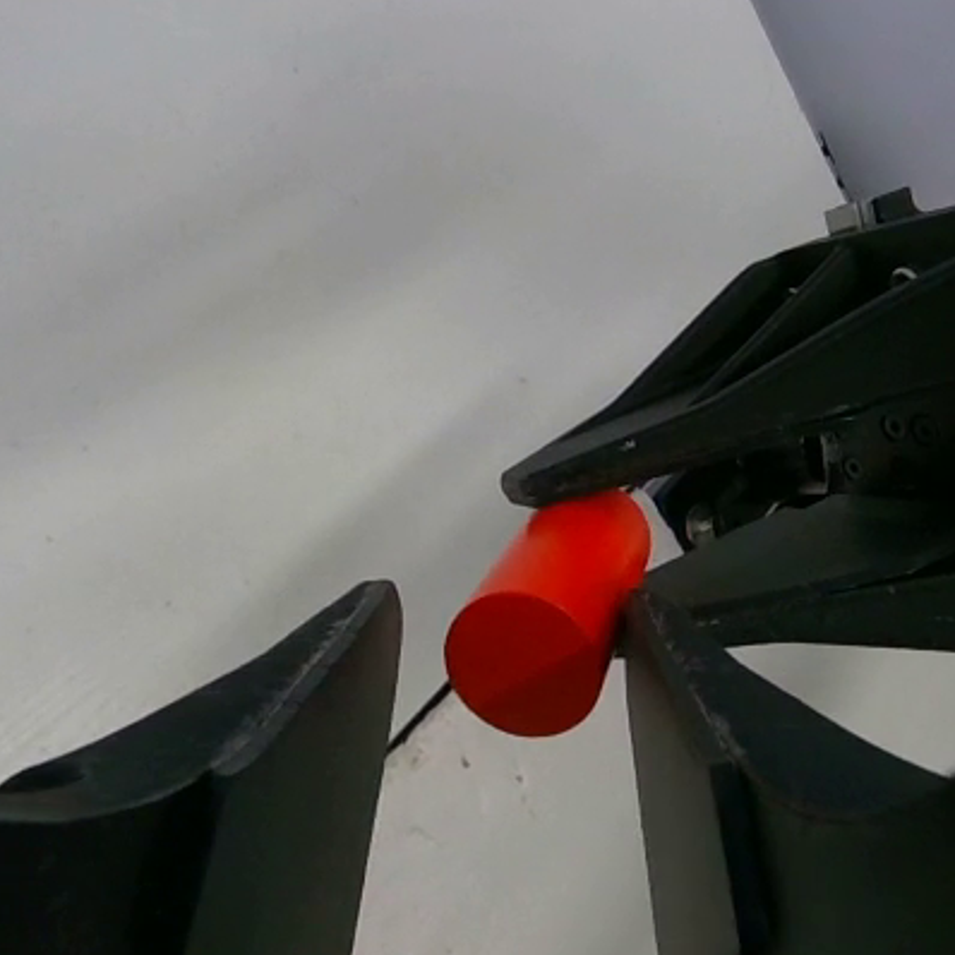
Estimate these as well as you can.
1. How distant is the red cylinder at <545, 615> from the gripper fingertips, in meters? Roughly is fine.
0.02 m
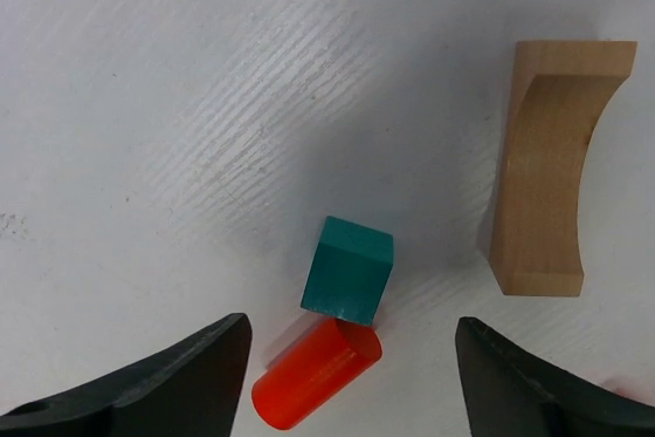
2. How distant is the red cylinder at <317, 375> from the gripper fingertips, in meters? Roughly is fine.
0.03 m
